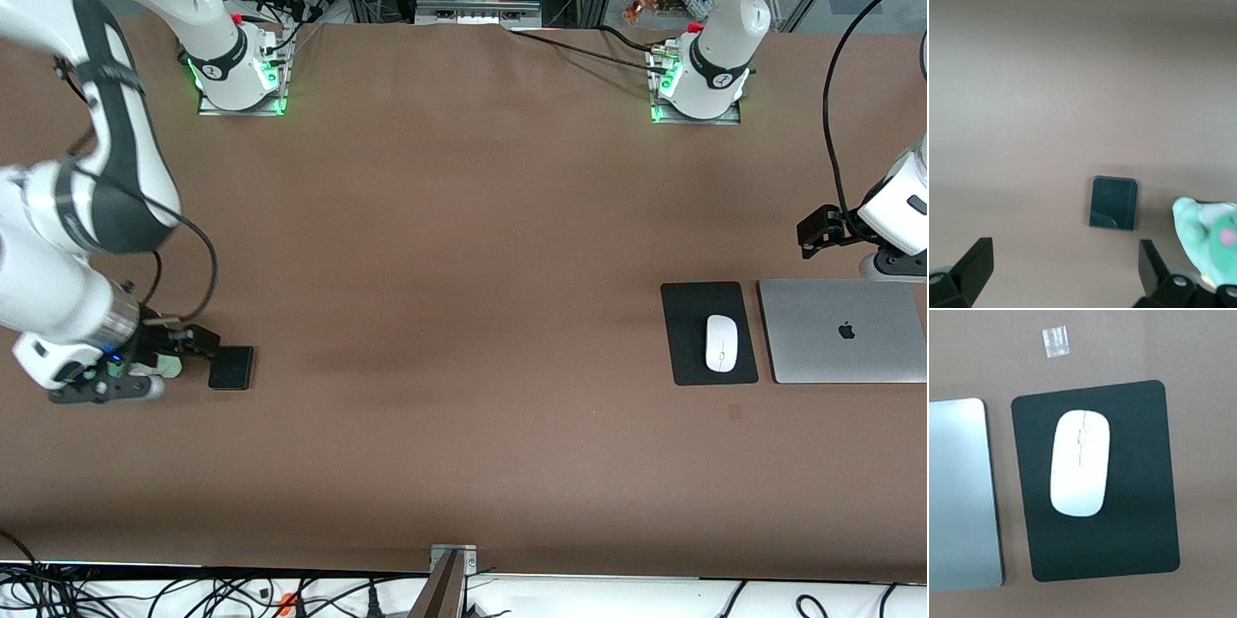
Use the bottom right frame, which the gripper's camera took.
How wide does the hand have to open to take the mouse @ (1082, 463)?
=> approximately 5.8 centimetres
